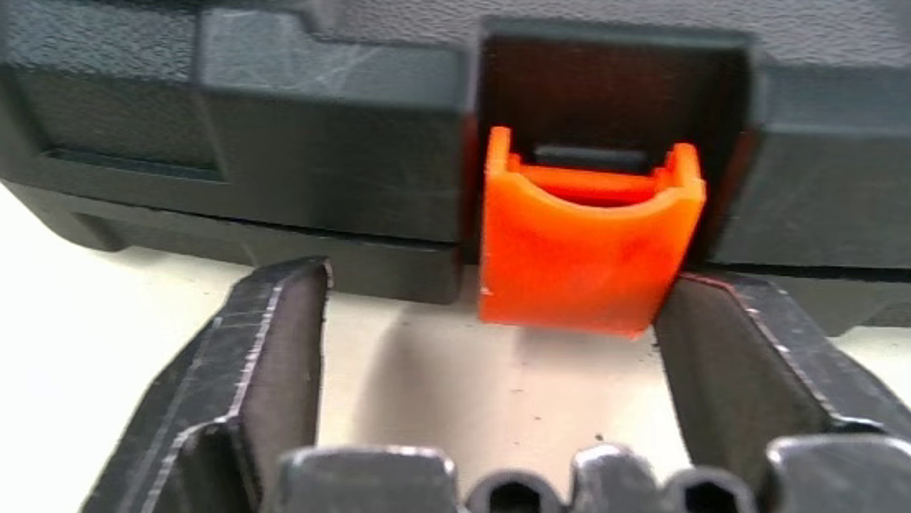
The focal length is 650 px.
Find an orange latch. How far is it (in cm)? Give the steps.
Position in the image: (591, 242)
Endpoints: (482, 224), (690, 242)
Span in the image = √((690 - 482)² + (242 - 224)²) = 209 px
Physical span ≈ 2.9 cm
Distance from the camera = focal length · physical span / span in the image = 650 · 2.9 / 209 = 9.0 cm
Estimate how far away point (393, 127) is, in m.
0.088
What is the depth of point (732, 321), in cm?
7.9
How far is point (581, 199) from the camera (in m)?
0.094
